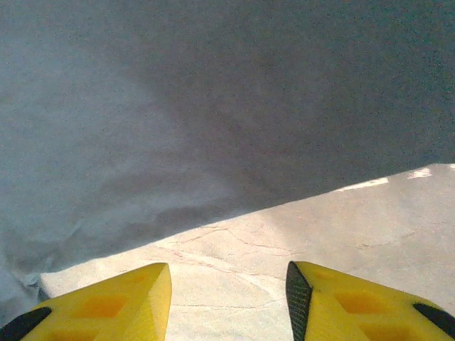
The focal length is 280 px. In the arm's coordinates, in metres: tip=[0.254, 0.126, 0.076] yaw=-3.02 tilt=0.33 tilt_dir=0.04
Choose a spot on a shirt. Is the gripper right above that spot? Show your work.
Shirt: at (212, 106)
Going straight down, the gripper lands at: (267, 186)
Offset right in the image ≈ -0.030 m
Offset up in the image ≈ 0.041 m
Image right, in the arm's axes = (cos(yaw), sin(yaw)) = (cos(-3.02), sin(-3.02)) = (-0.993, -0.121)
Image up, in the arm's axes = (-sin(yaw), cos(yaw)) = (0.121, -0.993)
Move = offset right * image right + offset up * image up = -0.030 * (-0.993, -0.121) + 0.041 * (0.121, -0.993) = (0.035, -0.037) m
New position = tip + move = (0.254, 0.126) + (0.035, -0.037) = (0.289, 0.089) m
Length of the move = sqrt(0.035^2 + (-0.037)^2) = 0.051 m
Lined up (within 0.02 m)? 0.051 >= 0.02, so no
